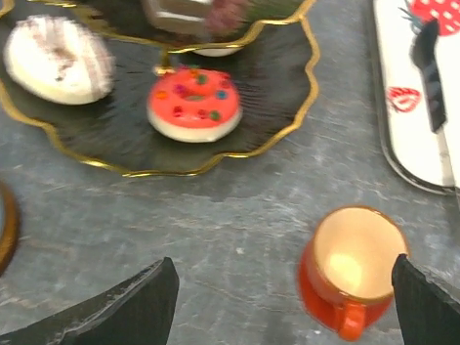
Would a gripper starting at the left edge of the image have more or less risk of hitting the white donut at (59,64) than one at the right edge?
More
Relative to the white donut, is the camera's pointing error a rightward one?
Yes
